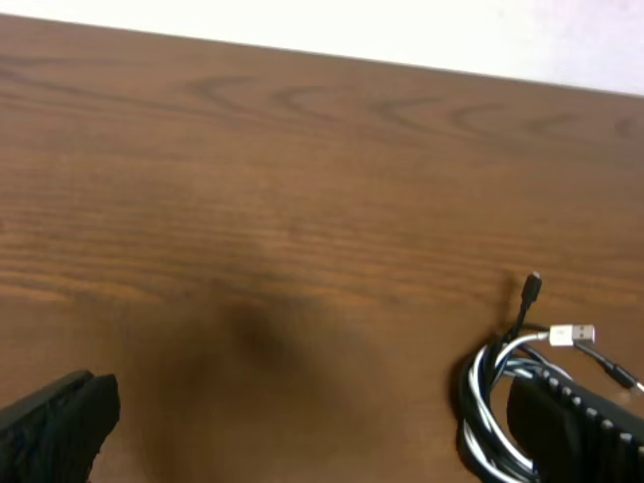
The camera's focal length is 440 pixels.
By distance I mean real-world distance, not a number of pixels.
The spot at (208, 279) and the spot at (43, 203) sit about 145 millimeters from each other.
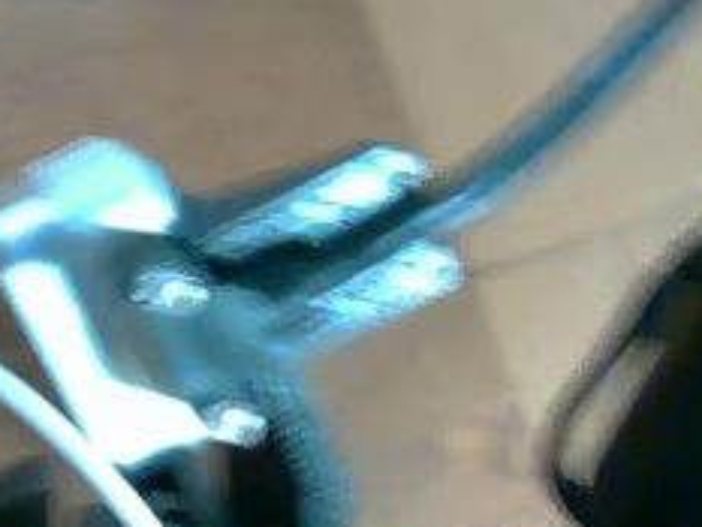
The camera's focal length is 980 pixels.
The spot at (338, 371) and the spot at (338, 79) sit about 268 millimeters from each other.
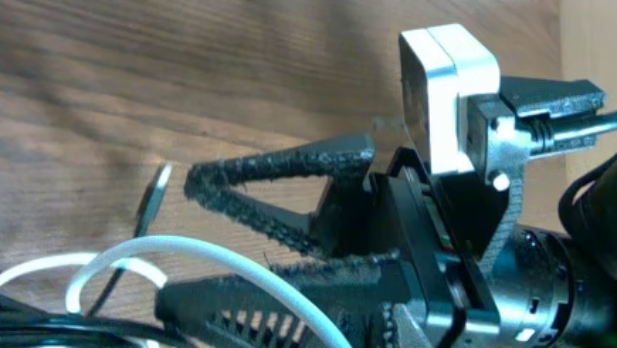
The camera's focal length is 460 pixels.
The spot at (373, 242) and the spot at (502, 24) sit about 588 millimeters from each other.
